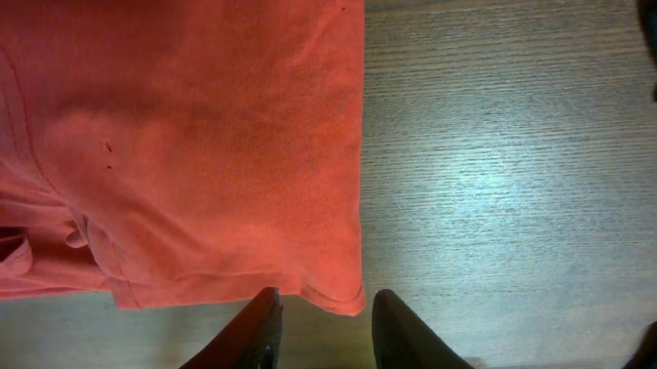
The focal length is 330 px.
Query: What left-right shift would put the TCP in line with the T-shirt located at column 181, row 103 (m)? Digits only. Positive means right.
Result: -0.068
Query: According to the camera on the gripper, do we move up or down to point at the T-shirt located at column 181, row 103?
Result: up
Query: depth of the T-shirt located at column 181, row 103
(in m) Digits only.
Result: 0.155
